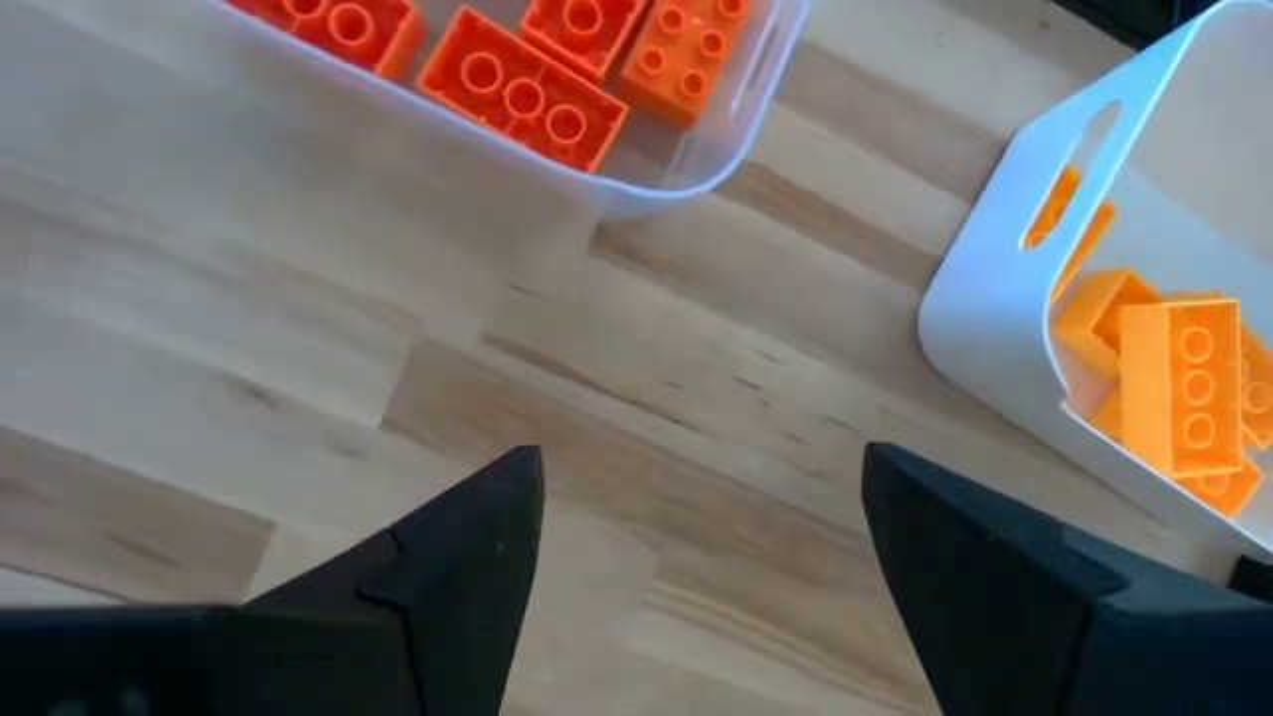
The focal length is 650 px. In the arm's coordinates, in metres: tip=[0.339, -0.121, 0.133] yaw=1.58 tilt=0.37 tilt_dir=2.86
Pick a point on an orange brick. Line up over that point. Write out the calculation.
Orange brick: at (577, 28)
Where the gripper would land: (633, 403)
Offset right in the picture ≈ -0.023 m
Offset up in the picture ≈ 0.133 m
Picture right, in the arm's axes = (cos(yaw), sin(yaw)) = (cos(1.58), sin(1.58)) = (-0.009, 1.000)
Picture up, in the arm's axes = (-sin(yaw), cos(yaw)) = (-1.000, -0.009)
Move = offset right × picture right + offset up × picture up = -0.023 × (-0.009, 1.000) + 0.133 × (-1.000, -0.009) = (-0.133, -0.024) m
New position = tip + move = (0.339, -0.121) + (-0.133, -0.024) = (0.206, -0.145) m
Length of the move = √((-0.133)² + (-0.024)²) = 0.135 m
Lined up already (within 0.02 m)? 0.135 ≥ 0.02, so no
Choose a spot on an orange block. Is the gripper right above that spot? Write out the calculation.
Orange block: at (488, 76)
Where the gripper would land: (633, 403)
Offset right in the picture ≈ -0.053 m
Offset up in the picture ≈ 0.114 m
Picture right, in the arm's axes = (cos(yaw), sin(yaw)) = (cos(1.58), sin(1.58)) = (-0.009, 1.000)
Picture up, in the arm's axes = (-sin(yaw), cos(yaw)) = (-1.000, -0.009)
Move = offset right × picture right + offset up × picture up = -0.053 × (-0.009, 1.000) + 0.114 × (-1.000, -0.009) = (-0.114, -0.054) m
New position = tip + move = (0.339, -0.121) + (-0.114, -0.054) = (0.225, -0.175) m
Length of the move = √((-0.114)² + (-0.054)²) = 0.126 m
Lined up (within 0.02 m)? 0.126 ≥ 0.02, so no
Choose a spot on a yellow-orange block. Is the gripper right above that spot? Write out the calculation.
Yellow-orange block: at (1110, 289)
Where the gripper would land: (633, 403)
Offset right in the picture ≈ 0.190 m
Offset up in the picture ≈ 0.045 m
Picture right, in the arm's axes = (cos(yaw), sin(yaw)) = (cos(1.58), sin(1.58)) = (-0.009, 1.000)
Picture up, in the arm's axes = (-sin(yaw), cos(yaw)) = (-1.000, -0.009)
Move = offset right × picture right + offset up × picture up = 0.190 × (-0.009, 1.000) + 0.045 × (-1.000, -0.009) = (-0.047, 0.190) m
New position = tip + move = (0.339, -0.121) + (-0.047, 0.190) = (0.292, 0.069) m
Length of the move = √((-0.047)² + 0.190²) = 0.196 m
Lined up (within 0.02 m)? 0.196 ≥ 0.02, so no
